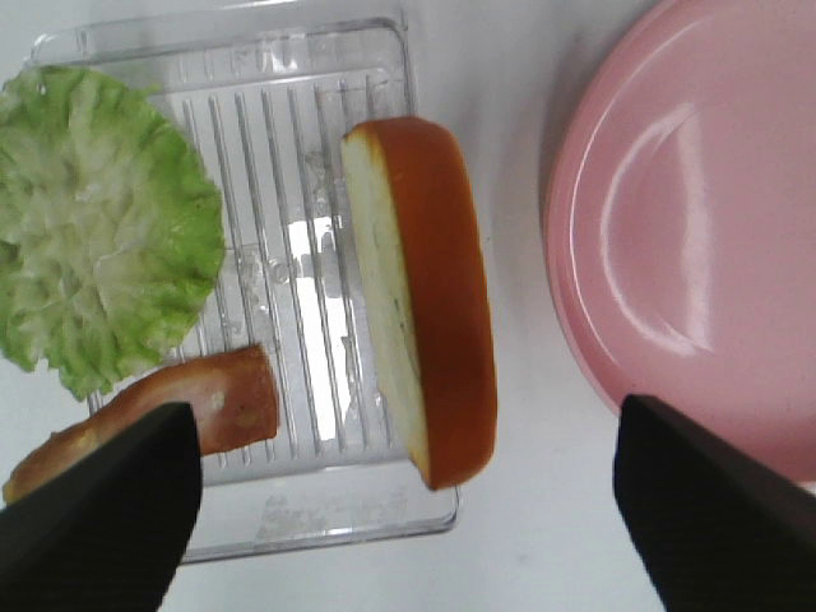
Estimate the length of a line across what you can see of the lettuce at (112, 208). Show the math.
Actual span ≈ 11.4 cm
Opposite edges: (112, 78), (112, 388)
Span in pixels = 388 - 78 = 310 px
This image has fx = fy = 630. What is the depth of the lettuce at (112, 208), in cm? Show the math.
Depth = focal length · actual span / span in pixels = 630 · 11.4 / 310 = 23.2 cm
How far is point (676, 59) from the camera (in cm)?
25.9
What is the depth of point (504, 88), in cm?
26.8
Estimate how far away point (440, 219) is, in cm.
13.9
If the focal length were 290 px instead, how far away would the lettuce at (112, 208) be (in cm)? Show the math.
Depth = focal length · actual span / span in pixels = 290 · 11.4 / 310 = 10.7 cm
